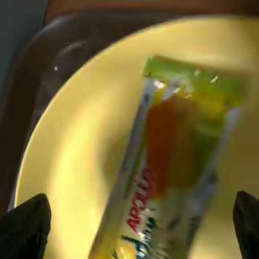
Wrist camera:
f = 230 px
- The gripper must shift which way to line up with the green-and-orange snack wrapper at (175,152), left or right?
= right
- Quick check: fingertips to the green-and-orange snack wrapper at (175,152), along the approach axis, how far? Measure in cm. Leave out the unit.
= 2.4
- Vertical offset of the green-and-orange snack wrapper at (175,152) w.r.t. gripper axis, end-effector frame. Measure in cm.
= 1.5 up
